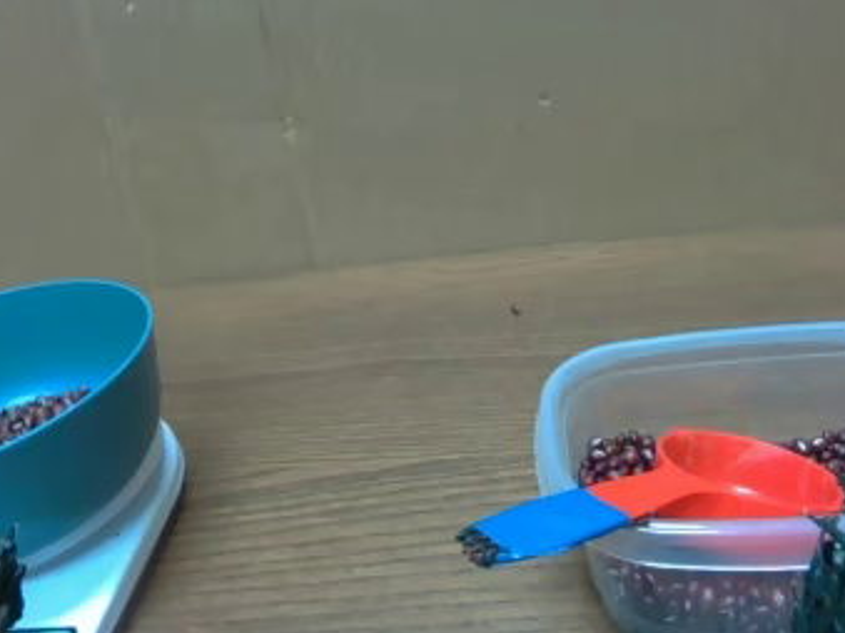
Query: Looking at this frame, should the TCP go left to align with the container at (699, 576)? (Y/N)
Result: N.
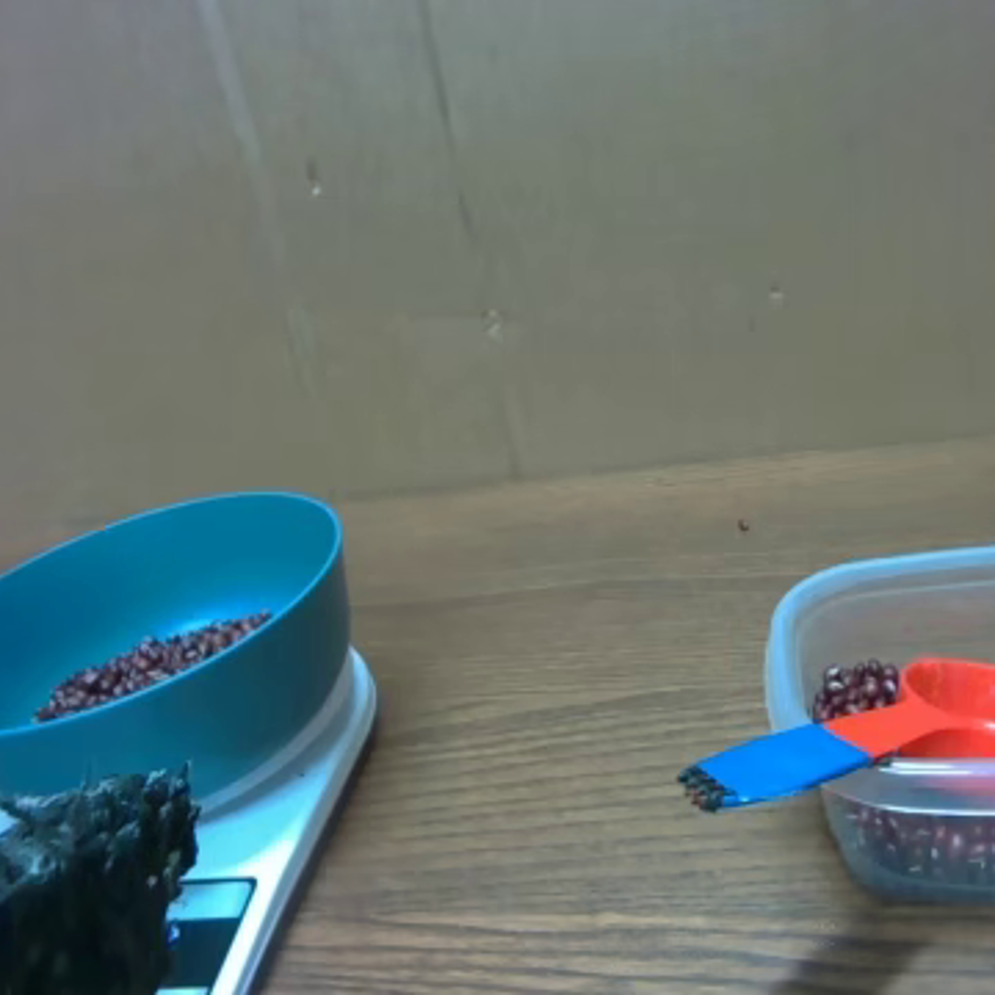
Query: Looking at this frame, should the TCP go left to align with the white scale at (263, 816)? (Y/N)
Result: Y.
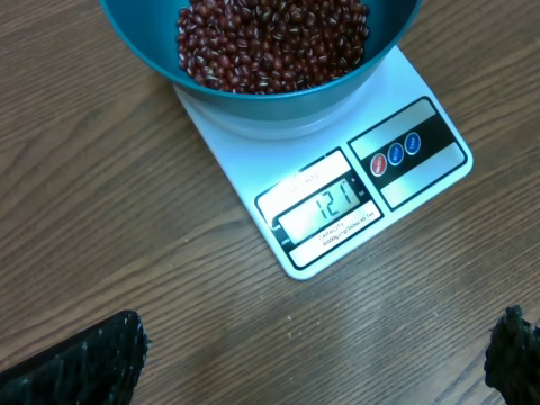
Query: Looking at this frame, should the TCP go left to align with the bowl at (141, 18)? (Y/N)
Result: Y.
